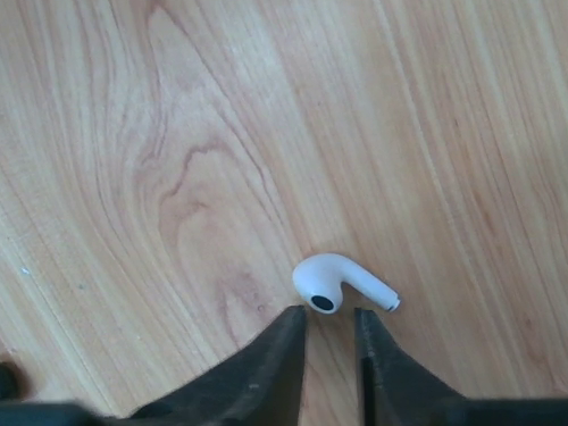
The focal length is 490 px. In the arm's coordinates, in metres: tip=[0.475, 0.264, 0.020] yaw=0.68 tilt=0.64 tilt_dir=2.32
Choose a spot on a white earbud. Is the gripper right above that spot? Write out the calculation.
White earbud: at (325, 269)
Spot straight below the gripper: (331, 316)
Error right in the image: about -0.001 m
Error up in the image: about 0.016 m
Image right, in the arm's axes = (cos(yaw), sin(yaw)) = (cos(0.68), sin(0.68)) = (0.778, 0.629)
Image up, in the arm's axes = (-sin(yaw), cos(yaw)) = (-0.629, 0.778)
Move = error right * image right + error up * image up = -0.001 * (0.778, 0.629) + 0.016 * (-0.629, 0.778) = (-0.011, 0.012) m
Goal = tip + move = (0.475, 0.264) + (-0.011, 0.012) = (0.464, 0.276) m
Length of the move = sqrt((-0.011)^2 + 0.012^2) = 0.016 m
Lined up (within 0.02 m)? 0.016 < 0.02, so yes
